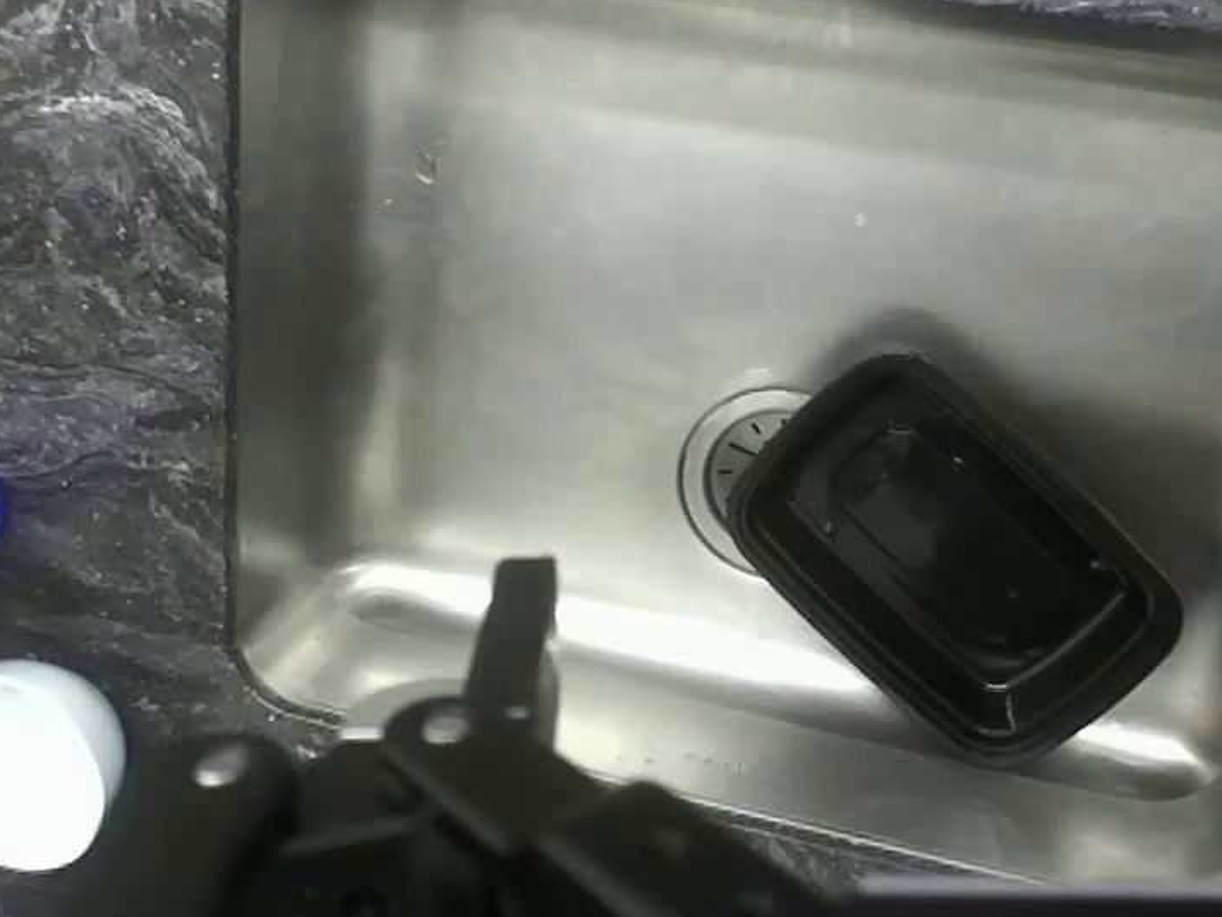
Prompt: How far is the silver steel sink @ (610, 260) from me, looking through this camera? No need to be exact.
Response: 0.70 m, roughly.

Prompt: Determine whether the black plastic tub @ (958, 560) is wider than 0.08 m. Return a boolean.
Response: true

